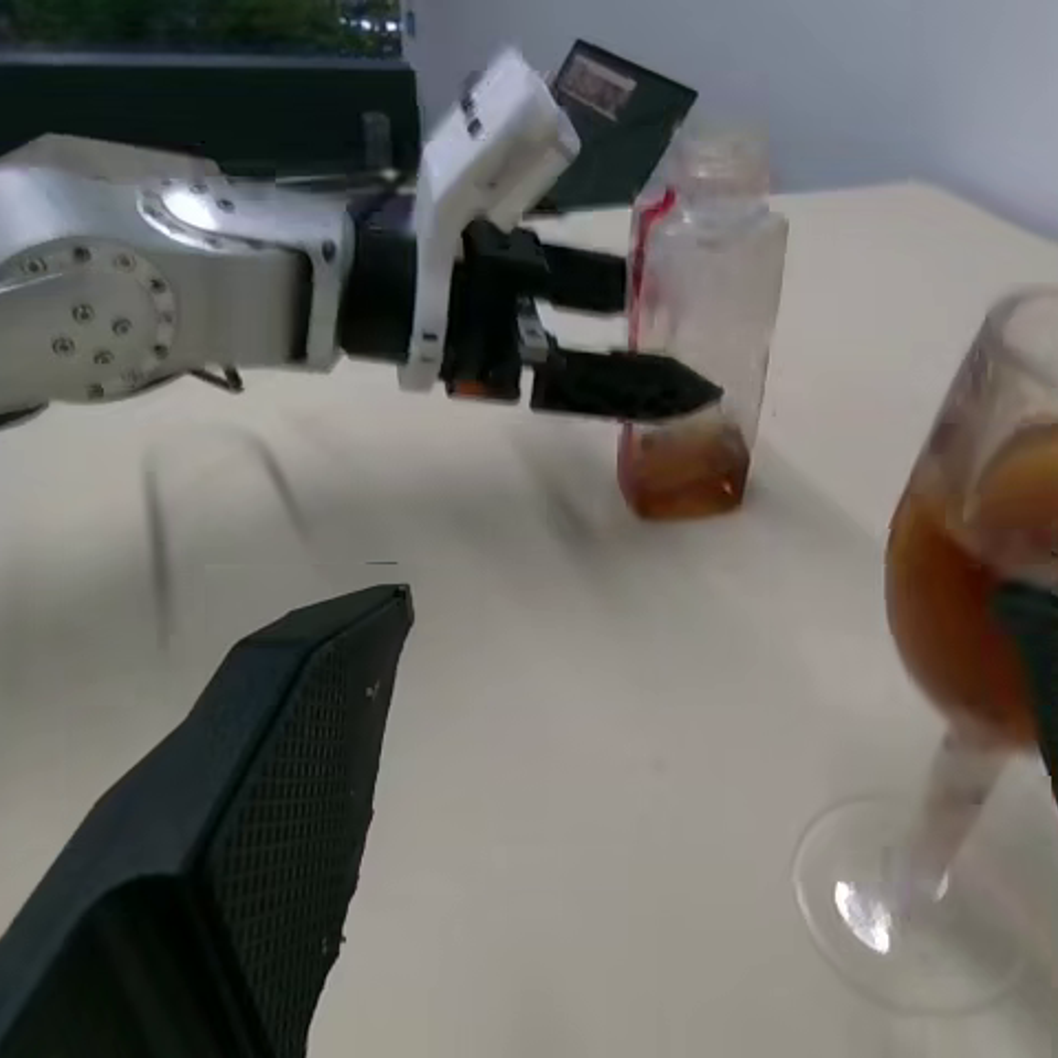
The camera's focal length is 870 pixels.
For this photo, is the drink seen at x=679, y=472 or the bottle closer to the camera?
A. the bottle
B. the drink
A
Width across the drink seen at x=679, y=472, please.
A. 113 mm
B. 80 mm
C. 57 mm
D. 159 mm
C
